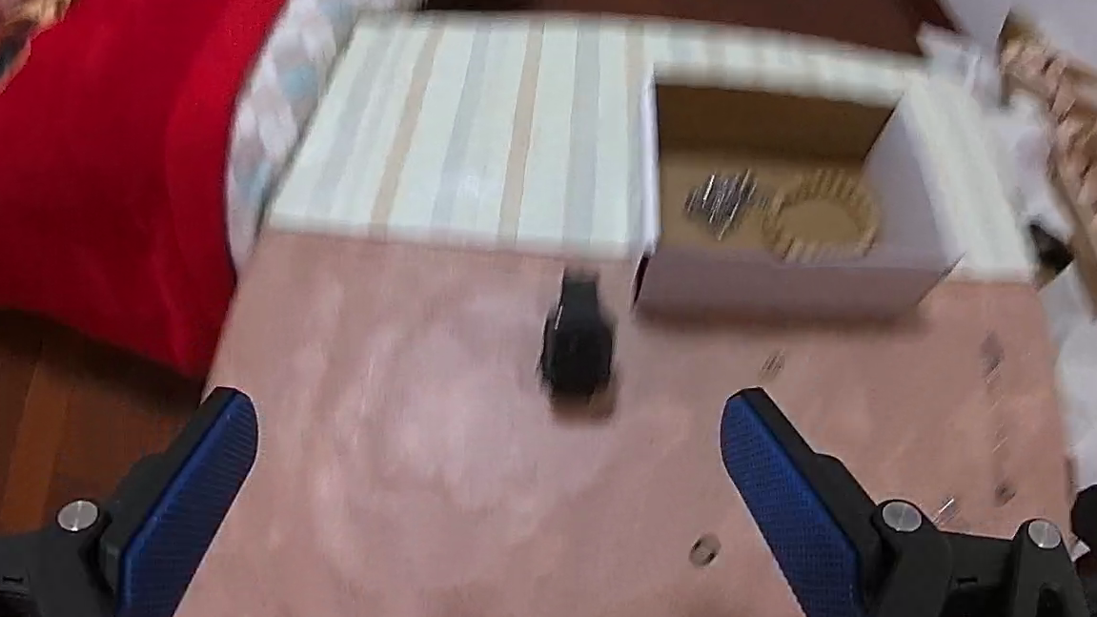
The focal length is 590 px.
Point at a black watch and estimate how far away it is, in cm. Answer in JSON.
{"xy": [578, 345], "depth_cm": 26.6}
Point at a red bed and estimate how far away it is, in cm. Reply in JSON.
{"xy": [52, 110], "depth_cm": 40.3}
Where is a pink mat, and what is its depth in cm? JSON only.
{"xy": [387, 435], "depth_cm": 29.6}
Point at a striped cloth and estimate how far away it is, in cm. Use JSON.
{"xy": [483, 129], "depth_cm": 40.4}
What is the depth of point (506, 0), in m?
1.194
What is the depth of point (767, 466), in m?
0.086
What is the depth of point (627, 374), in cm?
30.2
